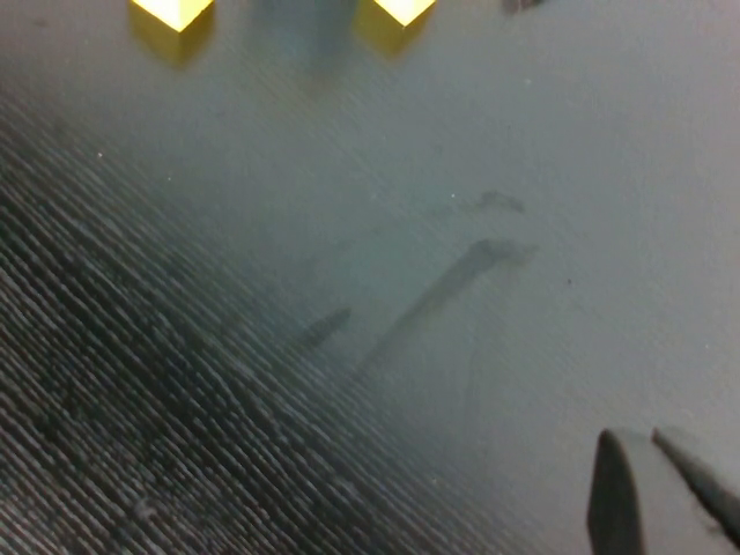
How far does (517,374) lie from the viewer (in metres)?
0.335

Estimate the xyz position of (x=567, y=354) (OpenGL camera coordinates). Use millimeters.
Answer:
(102, -34, -345)

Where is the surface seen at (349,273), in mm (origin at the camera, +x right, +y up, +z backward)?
(-5, 6, -333)

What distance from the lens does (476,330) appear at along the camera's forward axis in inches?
13.41

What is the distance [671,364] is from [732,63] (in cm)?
22.9

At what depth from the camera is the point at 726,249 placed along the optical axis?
399mm

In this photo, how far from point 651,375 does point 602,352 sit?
0.028 meters

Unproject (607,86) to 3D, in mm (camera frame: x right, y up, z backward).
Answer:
(147, 119, -418)

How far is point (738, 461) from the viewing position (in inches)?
13.64

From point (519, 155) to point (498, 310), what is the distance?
3.81 inches

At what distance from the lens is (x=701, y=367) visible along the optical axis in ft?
1.194

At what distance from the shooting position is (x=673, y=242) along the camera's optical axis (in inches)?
15.38

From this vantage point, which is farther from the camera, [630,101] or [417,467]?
[630,101]

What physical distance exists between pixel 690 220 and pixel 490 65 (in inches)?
5.69

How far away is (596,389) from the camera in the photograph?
34.2 cm

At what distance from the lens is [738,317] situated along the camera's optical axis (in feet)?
1.258

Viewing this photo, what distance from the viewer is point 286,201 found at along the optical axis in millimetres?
330

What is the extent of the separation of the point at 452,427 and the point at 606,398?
8.1 cm

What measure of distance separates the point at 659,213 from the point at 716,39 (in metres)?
0.157
